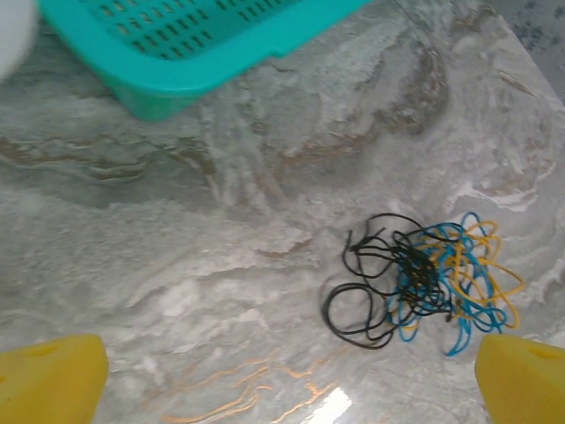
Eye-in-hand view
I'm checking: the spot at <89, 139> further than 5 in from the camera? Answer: Yes.
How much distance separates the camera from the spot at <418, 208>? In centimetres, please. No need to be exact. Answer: 29
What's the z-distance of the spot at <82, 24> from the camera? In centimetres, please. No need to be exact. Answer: 12
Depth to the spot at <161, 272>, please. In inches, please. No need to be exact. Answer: 8
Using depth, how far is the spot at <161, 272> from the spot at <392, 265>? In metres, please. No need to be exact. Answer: 0.16
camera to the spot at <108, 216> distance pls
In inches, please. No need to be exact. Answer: 8
